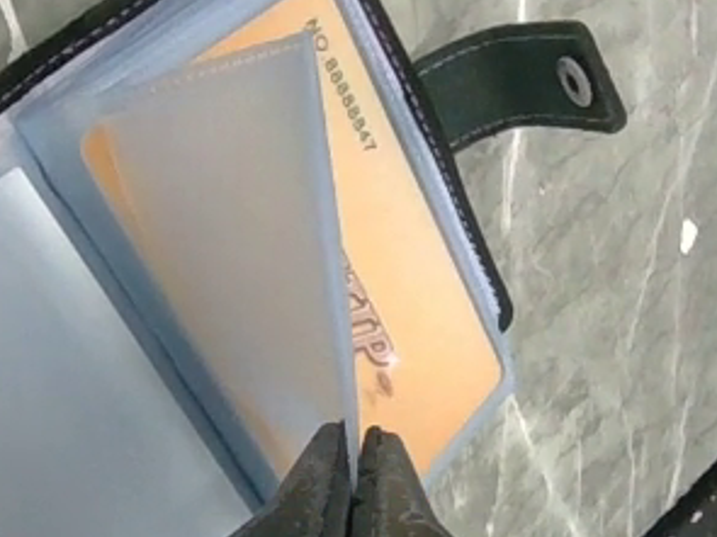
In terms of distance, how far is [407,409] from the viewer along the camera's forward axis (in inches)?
7.74

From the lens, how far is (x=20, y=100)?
15.7 centimetres

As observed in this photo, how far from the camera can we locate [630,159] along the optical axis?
0.273 meters

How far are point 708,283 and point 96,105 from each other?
207 mm

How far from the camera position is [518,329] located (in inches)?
9.68

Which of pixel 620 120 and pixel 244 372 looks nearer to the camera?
pixel 244 372

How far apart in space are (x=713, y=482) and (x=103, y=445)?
0.725 ft

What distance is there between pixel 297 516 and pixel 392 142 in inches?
4.01

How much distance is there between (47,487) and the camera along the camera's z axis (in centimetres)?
15.4

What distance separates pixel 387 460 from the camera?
0.123 m

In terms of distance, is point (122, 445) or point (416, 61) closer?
point (122, 445)

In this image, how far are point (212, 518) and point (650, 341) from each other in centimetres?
15.5

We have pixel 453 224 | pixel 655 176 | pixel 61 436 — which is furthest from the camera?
pixel 655 176

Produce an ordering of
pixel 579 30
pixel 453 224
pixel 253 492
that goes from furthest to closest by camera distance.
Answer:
1. pixel 579 30
2. pixel 453 224
3. pixel 253 492

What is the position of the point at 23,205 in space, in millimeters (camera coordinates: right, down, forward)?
(-47, -9, 150)

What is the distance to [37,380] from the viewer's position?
0.499ft

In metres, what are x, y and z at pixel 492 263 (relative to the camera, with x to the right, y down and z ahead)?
(0.030, -0.001, 0.233)

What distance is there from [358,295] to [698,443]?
16.6 centimetres

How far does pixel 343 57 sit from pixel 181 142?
0.140 ft

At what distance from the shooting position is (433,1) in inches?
8.68

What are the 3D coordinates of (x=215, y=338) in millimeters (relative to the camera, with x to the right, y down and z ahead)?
(-22, 11, 164)

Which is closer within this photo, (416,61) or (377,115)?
(377,115)

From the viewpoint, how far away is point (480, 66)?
0.228 metres
